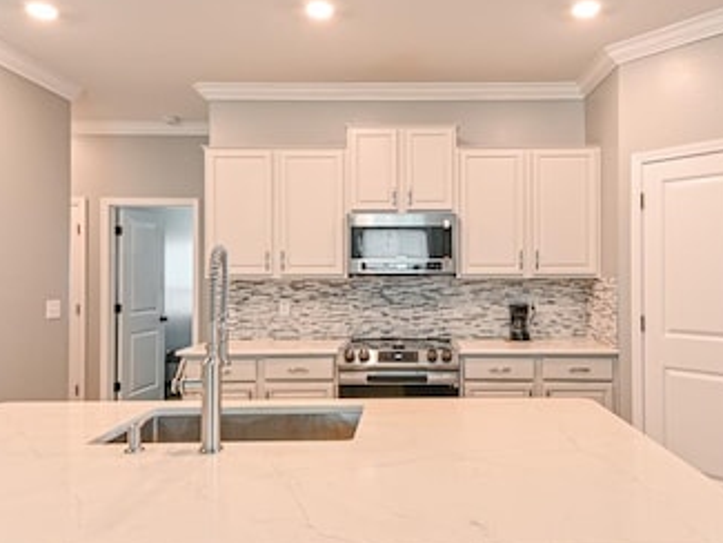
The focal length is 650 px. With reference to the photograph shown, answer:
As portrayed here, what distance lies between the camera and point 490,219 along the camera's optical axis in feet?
13.7

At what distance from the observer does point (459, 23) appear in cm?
332

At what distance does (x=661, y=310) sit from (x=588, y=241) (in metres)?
0.82

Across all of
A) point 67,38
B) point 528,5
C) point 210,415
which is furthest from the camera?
point 67,38

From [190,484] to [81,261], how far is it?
4.95 metres

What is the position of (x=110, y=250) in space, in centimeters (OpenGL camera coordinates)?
(-218, 19, -590)

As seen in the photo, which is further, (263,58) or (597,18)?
(263,58)

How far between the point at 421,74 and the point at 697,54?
65.4 inches

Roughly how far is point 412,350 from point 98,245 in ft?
10.6

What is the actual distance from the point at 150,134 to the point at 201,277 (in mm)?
1394

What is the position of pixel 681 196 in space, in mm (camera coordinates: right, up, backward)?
(1714, 398, -3323)

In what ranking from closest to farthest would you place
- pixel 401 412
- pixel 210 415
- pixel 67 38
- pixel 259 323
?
pixel 210 415
pixel 401 412
pixel 67 38
pixel 259 323

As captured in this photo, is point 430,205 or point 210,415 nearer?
point 210,415

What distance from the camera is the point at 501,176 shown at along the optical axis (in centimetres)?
417

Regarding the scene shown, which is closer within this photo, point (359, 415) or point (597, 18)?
point (359, 415)

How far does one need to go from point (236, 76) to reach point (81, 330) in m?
2.86

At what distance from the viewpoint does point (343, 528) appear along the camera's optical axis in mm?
1140

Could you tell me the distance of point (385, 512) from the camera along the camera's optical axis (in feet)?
3.96

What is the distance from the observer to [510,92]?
4.42 metres

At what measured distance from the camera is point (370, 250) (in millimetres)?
4197

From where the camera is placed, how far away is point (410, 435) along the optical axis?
1776mm

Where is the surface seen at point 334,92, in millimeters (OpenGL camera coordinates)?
(-167, 1235, -4502)

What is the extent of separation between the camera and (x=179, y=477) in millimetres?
1457
